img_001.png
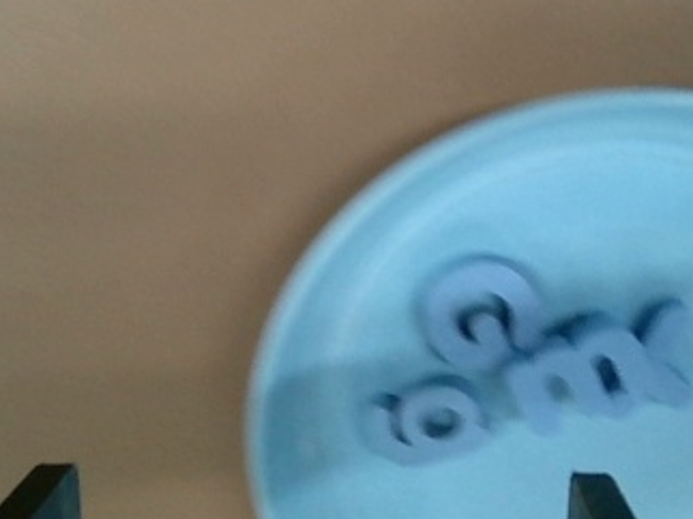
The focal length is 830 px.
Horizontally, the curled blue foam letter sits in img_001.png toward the right.
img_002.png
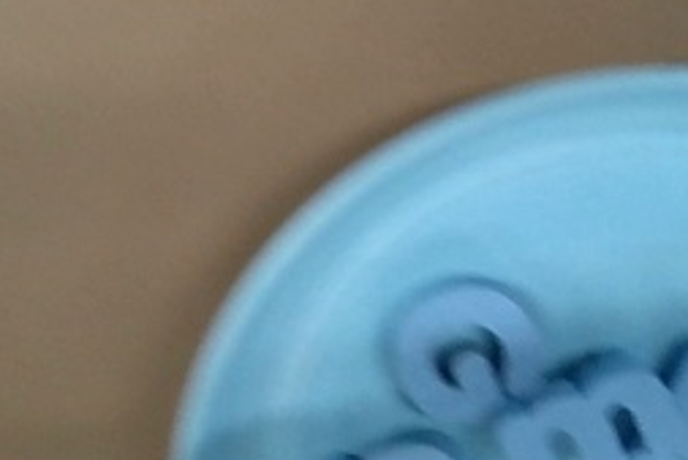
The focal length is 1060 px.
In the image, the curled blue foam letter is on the right.
